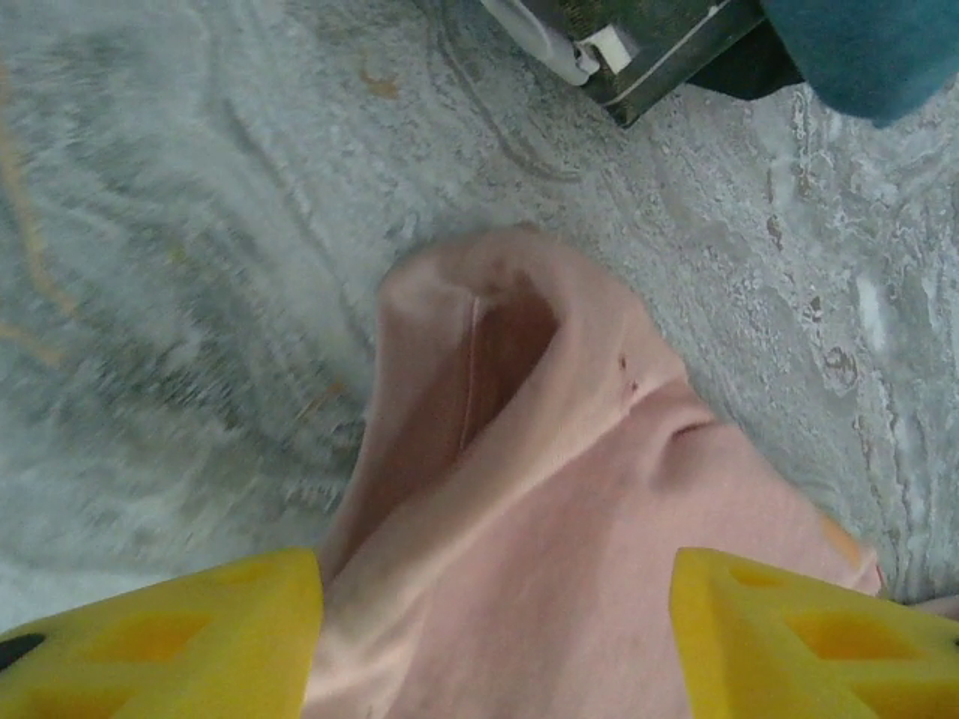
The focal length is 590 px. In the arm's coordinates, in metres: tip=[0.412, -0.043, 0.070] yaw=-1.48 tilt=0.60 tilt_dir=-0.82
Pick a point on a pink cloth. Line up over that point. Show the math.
Pink cloth: at (544, 457)
Where the gripper would land: (433, 528)
Gap right in the picture ≈ 0.023 m
Gap up in the picture ≈ 0.012 m
Picture right, in the arm's axes = (cos(yaw), sin(yaw)) = (cos(-1.48), sin(-1.48)) = (0.091, -0.996)
Picture up, in the arm's axes = (-sin(yaw), cos(yaw)) = (0.996, 0.091)
Move = gap right × picture right + gap up × picture up = 0.023 × (0.091, -0.996) + 0.012 × (0.996, 0.091) = (0.014, -0.022) m
Target = tip + move = (0.412, -0.043) + (0.014, -0.022) = (0.426, -0.065) m
Distance to move = √(0.014² + (-0.022)²) = 0.026 m
Lined up before moving (within 0.02 m)? 0.026 ≥ 0.02, so no
